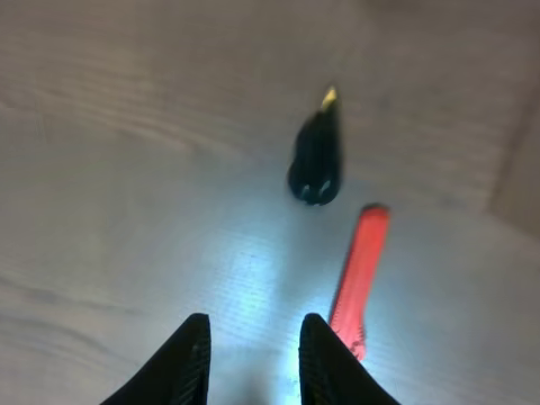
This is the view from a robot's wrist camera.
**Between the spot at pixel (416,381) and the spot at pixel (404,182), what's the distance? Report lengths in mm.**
196 mm

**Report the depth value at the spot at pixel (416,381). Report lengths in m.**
0.356 m

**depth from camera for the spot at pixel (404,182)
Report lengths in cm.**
31.8 cm

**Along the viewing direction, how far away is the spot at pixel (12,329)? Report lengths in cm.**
42.3 cm

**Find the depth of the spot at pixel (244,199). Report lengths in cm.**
34.3 cm

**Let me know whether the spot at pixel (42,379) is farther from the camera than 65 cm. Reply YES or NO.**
NO

